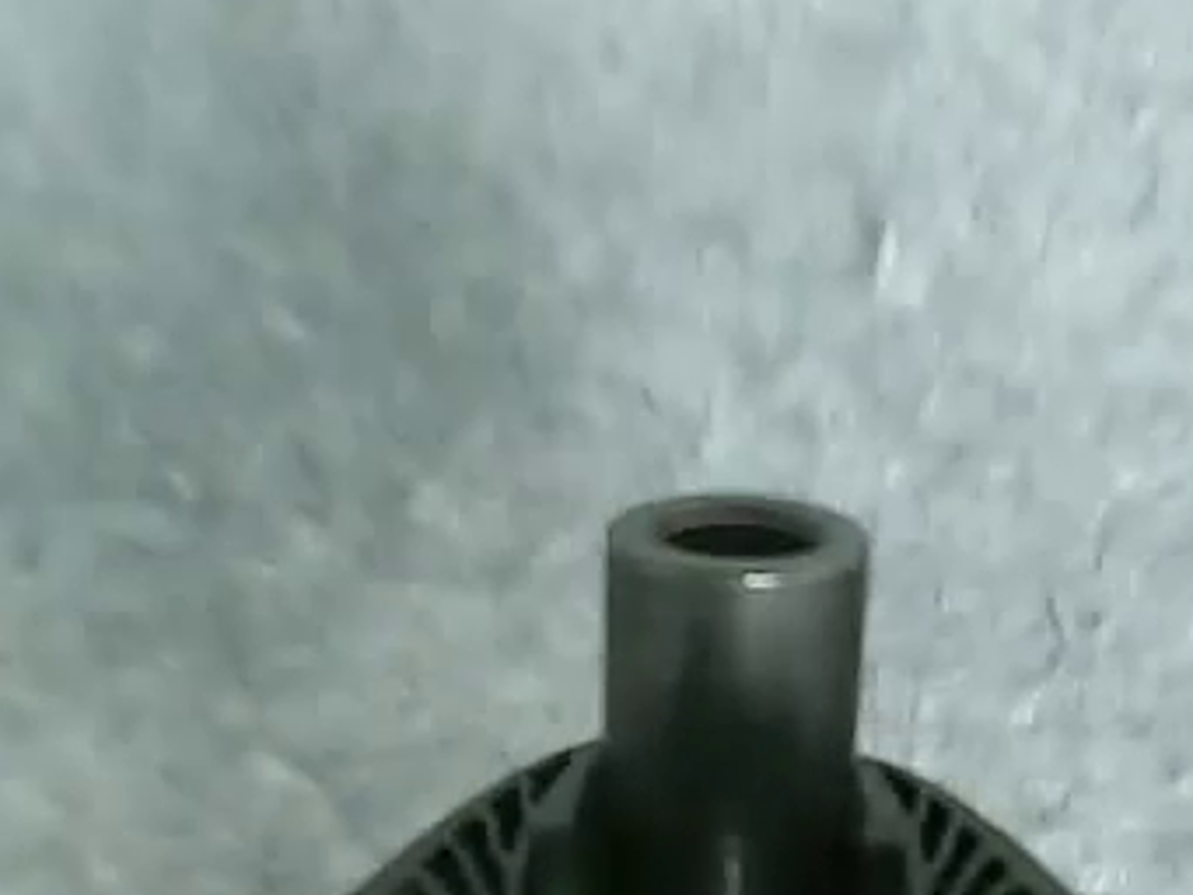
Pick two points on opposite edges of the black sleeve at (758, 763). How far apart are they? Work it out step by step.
Physical size ~ 1.8 cm
Opposite edges: (602, 754), (857, 770)
Apparent size = sqrt((857 - 602)**2 + (770 - 754)**2) = 256 px
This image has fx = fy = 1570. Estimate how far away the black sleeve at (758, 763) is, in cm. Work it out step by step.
Distance = focal length * physical size / apparent size = 1570 * 1.8 / 256 = 11.0 cm
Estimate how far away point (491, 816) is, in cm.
11.0
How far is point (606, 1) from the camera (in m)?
0.245
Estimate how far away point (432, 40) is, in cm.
24.8
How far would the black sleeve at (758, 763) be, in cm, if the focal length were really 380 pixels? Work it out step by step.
Distance = focal length * physical size / apparent size = 380 * 1.8 / 256 = 2.7 cm
